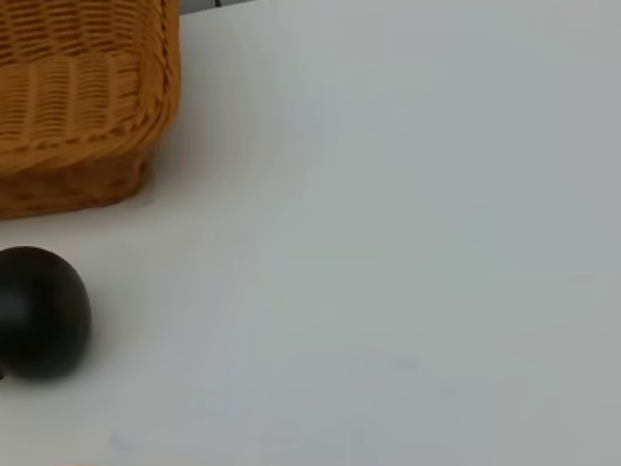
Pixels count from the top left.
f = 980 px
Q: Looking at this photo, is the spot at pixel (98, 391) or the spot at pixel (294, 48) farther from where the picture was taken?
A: the spot at pixel (294, 48)
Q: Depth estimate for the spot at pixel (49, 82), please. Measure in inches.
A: 24.1 inches
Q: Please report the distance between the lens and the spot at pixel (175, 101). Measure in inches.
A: 19.9 inches
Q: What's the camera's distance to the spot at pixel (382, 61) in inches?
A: 23.6 inches
